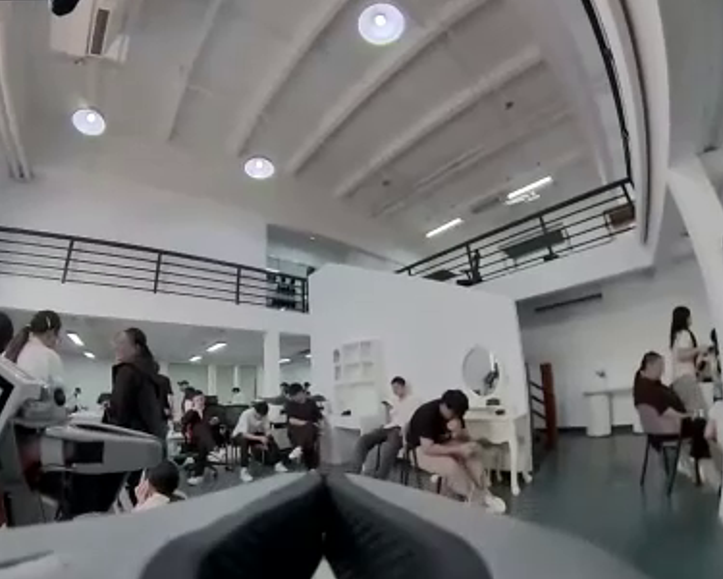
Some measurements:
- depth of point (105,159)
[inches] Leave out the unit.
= 173.2
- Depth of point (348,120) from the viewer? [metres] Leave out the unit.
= 5.984
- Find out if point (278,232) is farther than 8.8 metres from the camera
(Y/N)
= N
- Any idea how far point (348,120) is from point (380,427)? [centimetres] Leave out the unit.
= 603.7
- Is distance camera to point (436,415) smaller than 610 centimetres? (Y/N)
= Y
